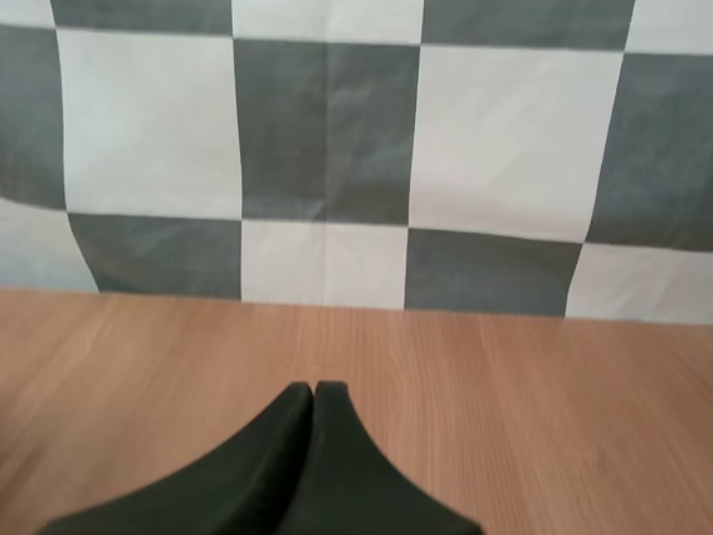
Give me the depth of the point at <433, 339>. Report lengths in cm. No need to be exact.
Its depth is about 43 cm.
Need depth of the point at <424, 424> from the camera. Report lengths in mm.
Depth: 343 mm.
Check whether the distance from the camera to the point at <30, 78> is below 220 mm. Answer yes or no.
No.
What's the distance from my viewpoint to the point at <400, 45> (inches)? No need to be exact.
The point at <400, 45> sits about 16 in away.
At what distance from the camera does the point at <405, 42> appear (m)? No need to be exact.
Approximately 0.39 m.
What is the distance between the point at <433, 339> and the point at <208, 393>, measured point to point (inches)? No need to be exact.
Straight line: 8 in.
